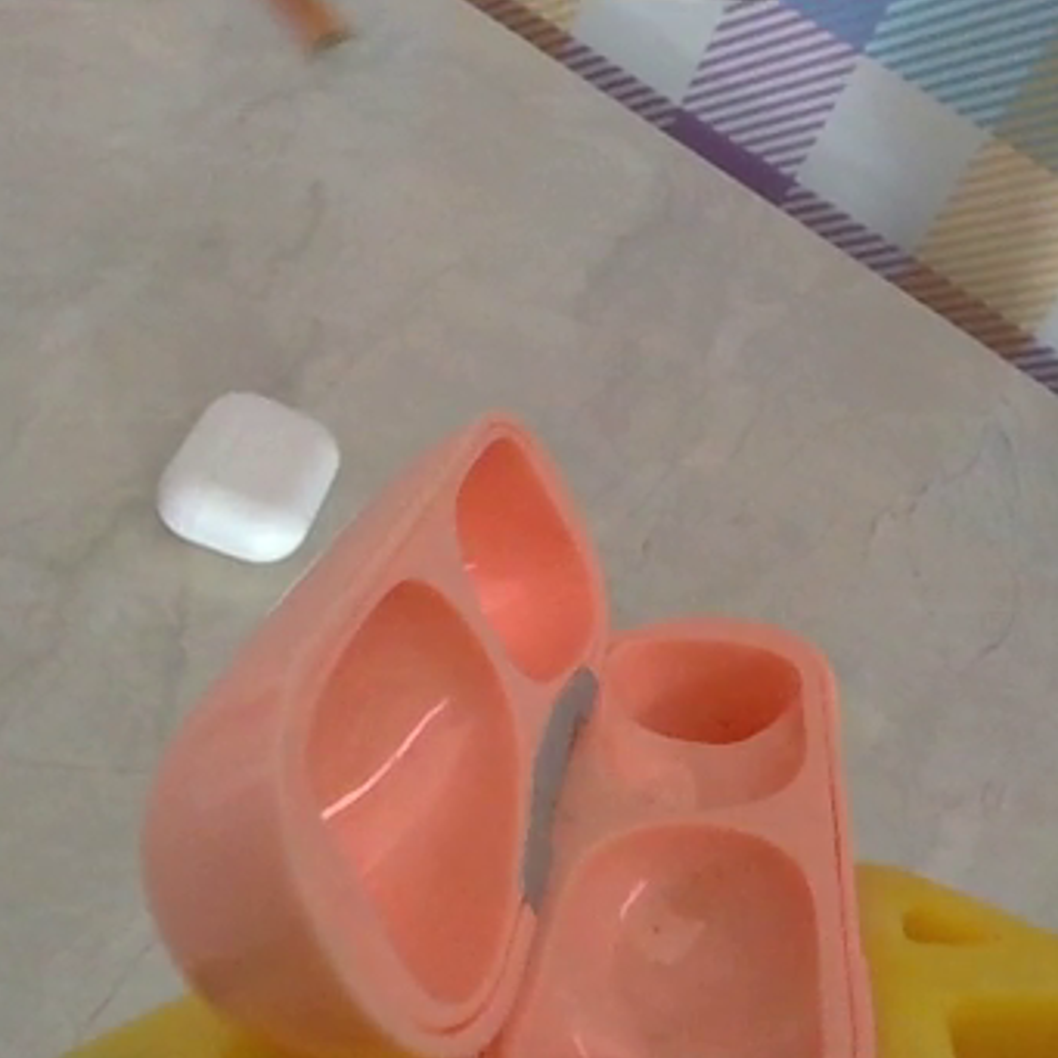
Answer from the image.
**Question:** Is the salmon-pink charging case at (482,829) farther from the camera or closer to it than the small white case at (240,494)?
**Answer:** Closer.

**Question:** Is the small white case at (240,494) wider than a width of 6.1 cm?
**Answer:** No.

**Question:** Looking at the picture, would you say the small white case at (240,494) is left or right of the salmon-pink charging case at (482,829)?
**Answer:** Left.

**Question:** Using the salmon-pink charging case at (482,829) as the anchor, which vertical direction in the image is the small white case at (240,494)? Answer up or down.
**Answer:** Up.

